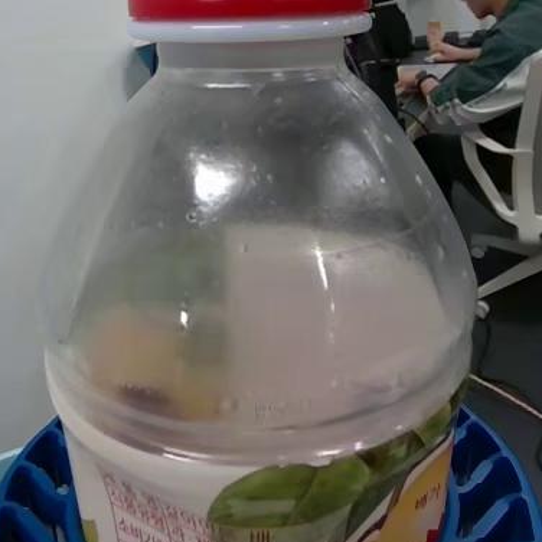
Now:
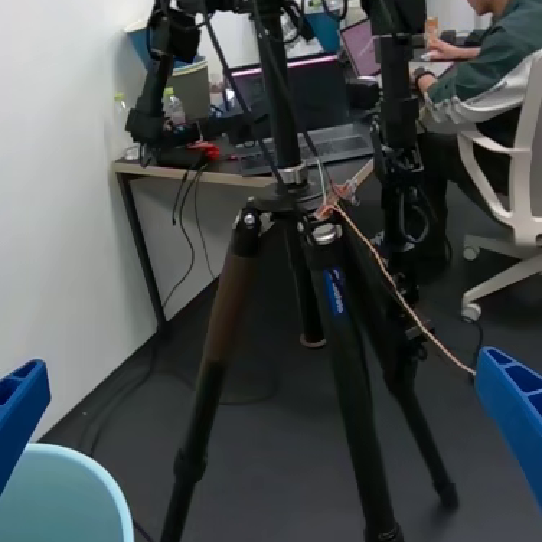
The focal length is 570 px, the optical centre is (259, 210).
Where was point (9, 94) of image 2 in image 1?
[24, 111]
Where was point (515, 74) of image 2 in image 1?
[514, 75]
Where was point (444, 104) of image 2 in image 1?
[446, 107]
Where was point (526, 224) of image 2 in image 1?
[530, 222]
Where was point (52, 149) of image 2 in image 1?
[66, 162]
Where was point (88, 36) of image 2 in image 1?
[98, 52]
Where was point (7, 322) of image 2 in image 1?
[28, 329]
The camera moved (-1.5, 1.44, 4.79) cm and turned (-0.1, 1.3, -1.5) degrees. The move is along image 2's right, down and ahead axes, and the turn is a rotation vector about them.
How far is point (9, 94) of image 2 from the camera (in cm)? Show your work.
Match in image 1: (24, 111)
Lens distortion: small
Corrected for the turn = (24, 111) rotated by (0.1, -1.3, 1.5) degrees = (11, 103)
Parallax in y = 103 - 94 = 9 px, too small to triangulate
Estimated depth: about 145.2 cm
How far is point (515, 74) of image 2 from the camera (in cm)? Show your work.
Match in image 1: (514, 75)
Lens distortion: small
Corrected for the turn = (514, 75) rotated by (0.1, -1.3, 1.5) degrees = (502, 82)
Parallax in x = 502 - 515 = -13 px
Pixels from centre = 502 - 259 = 243 px
Depth = (focal length * move right - pixels from centre * move ahead) / parallax = (570 * (-1.5) - 243 * 4.79) / (-13) = (-855 - 1163.97) / (-13) = -2018.97 / (-13) = 155.3 cm
